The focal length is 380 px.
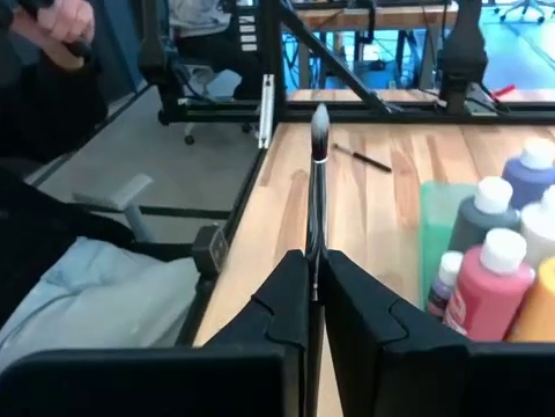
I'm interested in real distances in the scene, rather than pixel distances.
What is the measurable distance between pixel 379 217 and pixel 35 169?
253.5cm

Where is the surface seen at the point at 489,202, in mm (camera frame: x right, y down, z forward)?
(186, -6, 324)

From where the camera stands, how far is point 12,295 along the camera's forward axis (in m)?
0.61

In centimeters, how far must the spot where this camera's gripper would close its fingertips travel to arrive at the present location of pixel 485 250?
22.2

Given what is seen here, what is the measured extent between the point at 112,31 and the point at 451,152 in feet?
10.30

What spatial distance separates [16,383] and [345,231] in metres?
0.52

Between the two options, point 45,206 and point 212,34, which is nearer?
point 45,206

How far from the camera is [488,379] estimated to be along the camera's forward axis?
3.5cm

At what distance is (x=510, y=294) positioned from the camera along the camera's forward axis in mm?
275

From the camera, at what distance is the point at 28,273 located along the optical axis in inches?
25.44

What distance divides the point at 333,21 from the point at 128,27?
2317 mm

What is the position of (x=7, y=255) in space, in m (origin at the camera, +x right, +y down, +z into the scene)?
(-0.448, 0.078, 0.631)

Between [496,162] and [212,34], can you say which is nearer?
[496,162]

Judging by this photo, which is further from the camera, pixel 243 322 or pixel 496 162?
pixel 496 162

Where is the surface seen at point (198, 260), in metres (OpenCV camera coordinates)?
(-0.097, 0.063, 0.465)

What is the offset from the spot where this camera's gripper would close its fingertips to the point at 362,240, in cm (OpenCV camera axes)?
(10.4, 2.6, 40.9)

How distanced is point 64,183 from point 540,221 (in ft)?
8.13

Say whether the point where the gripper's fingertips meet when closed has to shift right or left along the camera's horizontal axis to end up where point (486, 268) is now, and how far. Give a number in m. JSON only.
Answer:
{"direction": "right", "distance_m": 0.146}

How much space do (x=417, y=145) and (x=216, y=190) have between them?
1.50 metres

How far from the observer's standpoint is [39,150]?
670mm

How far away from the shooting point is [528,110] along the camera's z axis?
746mm

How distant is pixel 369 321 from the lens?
0.07 metres

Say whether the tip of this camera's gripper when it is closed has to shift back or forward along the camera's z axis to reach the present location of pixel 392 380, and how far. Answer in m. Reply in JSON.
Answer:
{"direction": "back", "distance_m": 0.052}

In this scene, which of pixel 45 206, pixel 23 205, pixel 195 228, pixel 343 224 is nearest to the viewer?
pixel 343 224

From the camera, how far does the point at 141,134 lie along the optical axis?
8.904 feet

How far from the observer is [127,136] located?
106.89 inches

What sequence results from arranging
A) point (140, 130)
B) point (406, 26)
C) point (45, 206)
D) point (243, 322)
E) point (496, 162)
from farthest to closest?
point (140, 130) → point (406, 26) → point (45, 206) → point (496, 162) → point (243, 322)
